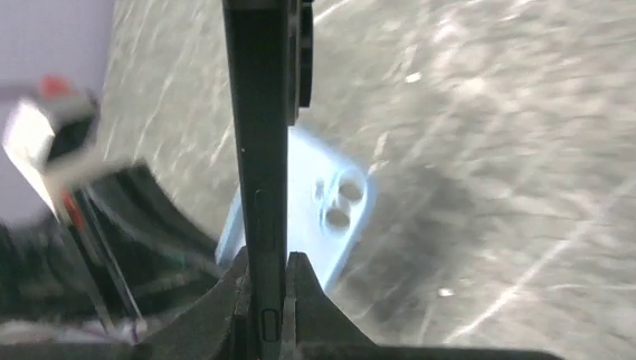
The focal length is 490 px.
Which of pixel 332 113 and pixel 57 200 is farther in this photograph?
pixel 332 113

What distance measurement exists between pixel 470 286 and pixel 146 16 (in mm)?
506

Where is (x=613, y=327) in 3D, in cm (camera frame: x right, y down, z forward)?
(14.9, 7.4, 24.8)

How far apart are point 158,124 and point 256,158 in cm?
53.6

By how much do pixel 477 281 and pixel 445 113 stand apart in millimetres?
107

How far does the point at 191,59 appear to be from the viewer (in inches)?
20.71

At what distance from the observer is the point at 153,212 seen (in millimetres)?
321

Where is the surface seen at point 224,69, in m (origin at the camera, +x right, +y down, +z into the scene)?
(-0.094, -0.109, 0.483)

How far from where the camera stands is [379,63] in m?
0.35

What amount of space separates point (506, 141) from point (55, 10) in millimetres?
626

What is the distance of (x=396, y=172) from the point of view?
1.115ft

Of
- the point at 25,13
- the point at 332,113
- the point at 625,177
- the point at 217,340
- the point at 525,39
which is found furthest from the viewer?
the point at 25,13

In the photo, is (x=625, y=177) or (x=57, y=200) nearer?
(x=625, y=177)

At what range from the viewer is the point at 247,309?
0.314 feet

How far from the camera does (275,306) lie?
9.8 cm

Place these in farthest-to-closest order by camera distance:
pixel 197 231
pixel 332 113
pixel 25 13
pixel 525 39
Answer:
pixel 25 13 > pixel 332 113 > pixel 197 231 > pixel 525 39

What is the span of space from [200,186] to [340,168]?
0.29 meters

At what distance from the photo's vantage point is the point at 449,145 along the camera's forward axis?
0.31 metres

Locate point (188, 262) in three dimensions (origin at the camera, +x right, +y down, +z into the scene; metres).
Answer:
(-0.084, 0.053, 0.310)

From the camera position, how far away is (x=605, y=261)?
0.25 metres

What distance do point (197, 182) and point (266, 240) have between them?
1.459ft

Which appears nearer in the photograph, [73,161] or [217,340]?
[217,340]

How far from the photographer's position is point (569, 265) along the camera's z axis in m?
0.26
